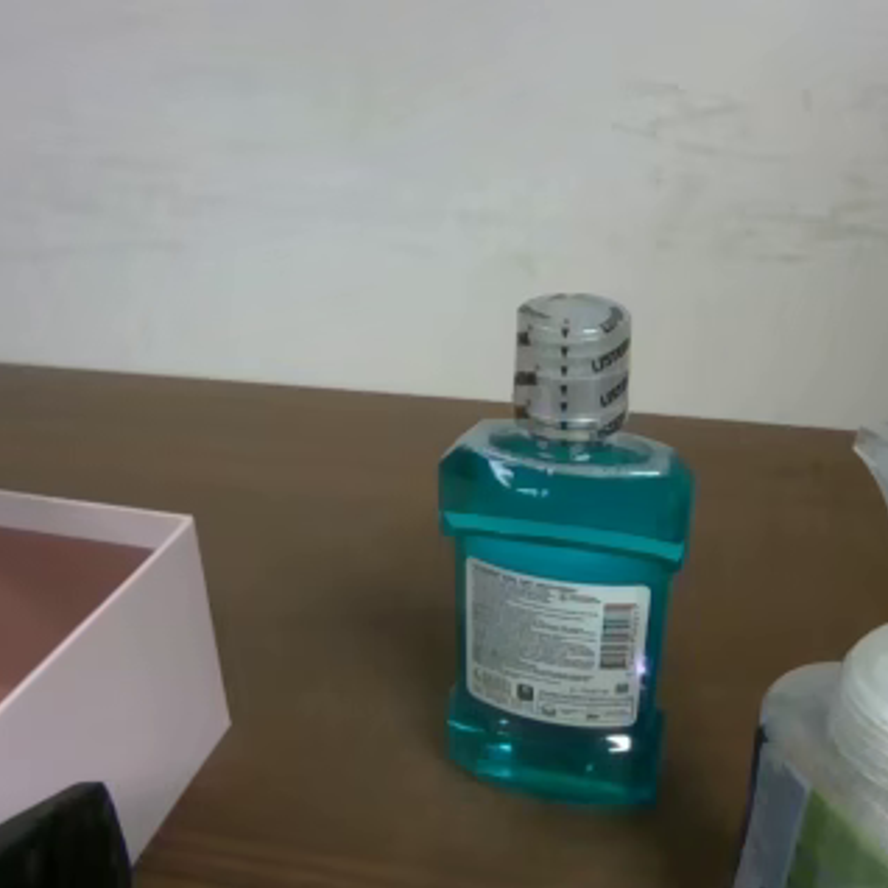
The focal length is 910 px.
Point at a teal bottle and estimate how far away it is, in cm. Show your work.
Location: (562, 490)
Edges: (446, 531), (678, 561)
Size in pixels = √((678 − 446)² + (561 − 531)²) = 234 px
Actual size ≈ 7.1 cm
Depth = focal length × actual size / size in pixels = 910 × 7.1 / 234 = 27.6 cm
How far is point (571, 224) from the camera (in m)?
0.57
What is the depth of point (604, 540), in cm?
26.2
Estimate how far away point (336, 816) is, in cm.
31.2
